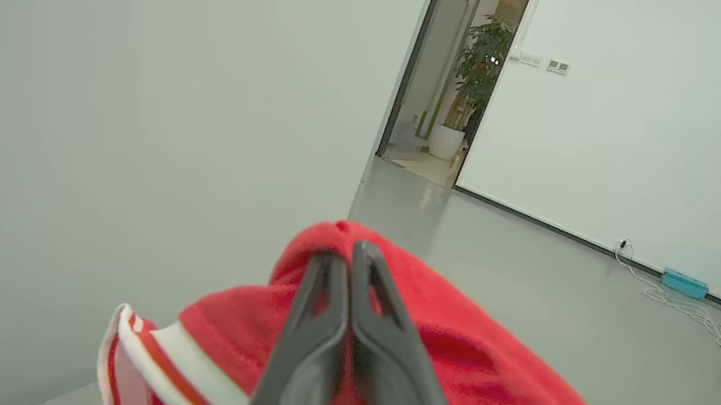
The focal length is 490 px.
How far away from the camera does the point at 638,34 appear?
3416mm

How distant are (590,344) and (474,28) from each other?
2.949 meters

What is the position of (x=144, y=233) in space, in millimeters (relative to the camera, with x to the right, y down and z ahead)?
(-367, 53, 796)

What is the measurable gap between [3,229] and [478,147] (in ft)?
12.022

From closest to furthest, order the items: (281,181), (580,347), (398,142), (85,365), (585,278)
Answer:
(85,365)
(281,181)
(580,347)
(585,278)
(398,142)

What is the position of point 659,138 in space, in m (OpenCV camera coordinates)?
(2.041, -0.434, 3.418)

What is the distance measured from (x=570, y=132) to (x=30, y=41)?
368.3cm

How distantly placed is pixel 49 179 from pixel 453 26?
413.6 centimetres

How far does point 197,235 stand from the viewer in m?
0.902

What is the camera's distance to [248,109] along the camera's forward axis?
882mm

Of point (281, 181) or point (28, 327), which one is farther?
point (281, 181)

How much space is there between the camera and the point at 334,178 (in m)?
1.212

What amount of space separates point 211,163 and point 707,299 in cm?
374.4

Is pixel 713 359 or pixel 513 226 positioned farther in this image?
pixel 513 226

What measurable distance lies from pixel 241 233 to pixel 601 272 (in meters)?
2.919

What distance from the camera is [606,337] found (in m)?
2.194

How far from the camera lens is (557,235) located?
3.789 meters

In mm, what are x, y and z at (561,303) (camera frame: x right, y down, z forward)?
(993, 503, 2412)

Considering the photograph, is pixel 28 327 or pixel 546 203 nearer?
pixel 28 327

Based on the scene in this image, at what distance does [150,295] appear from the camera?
34.12 inches

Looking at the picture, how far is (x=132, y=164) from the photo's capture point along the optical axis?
2.380 feet

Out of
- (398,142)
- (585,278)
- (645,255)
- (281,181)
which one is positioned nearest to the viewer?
(281,181)

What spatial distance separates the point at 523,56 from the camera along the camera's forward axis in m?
3.757
